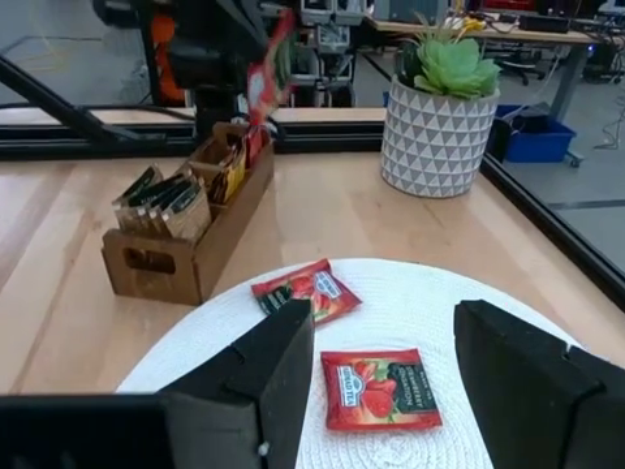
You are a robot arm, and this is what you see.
Should the camera pan left to bring the white patterned pot seen at x=438, y=125 to the centre of the shot?
a. no
b. yes
a

After spinning the image half a turn, is the white patterned pot seen at x=438, y=125 on the right-hand side?
a. no
b. yes
a

